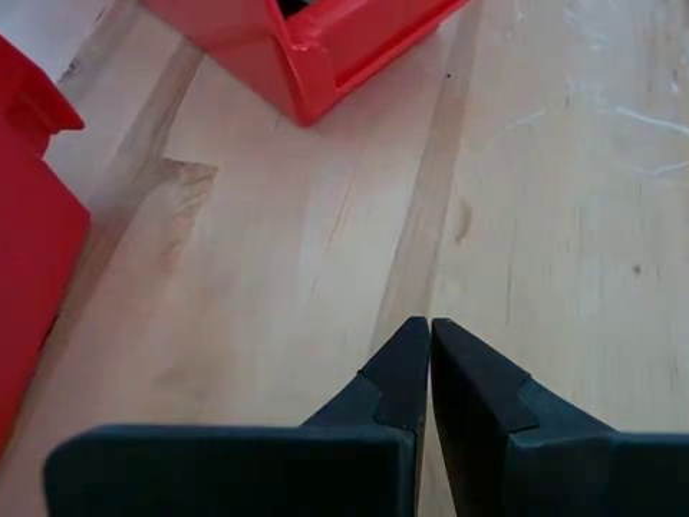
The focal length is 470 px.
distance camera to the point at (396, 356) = 8.2 cm
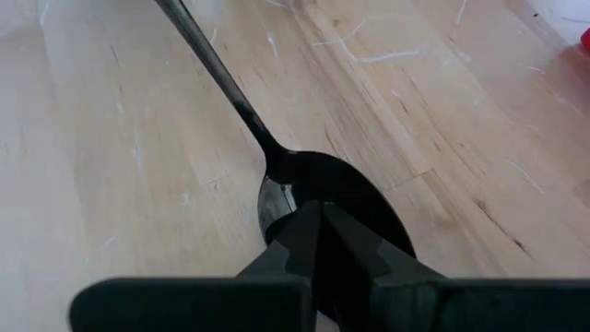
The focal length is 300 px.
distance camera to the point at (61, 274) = 10.1 cm
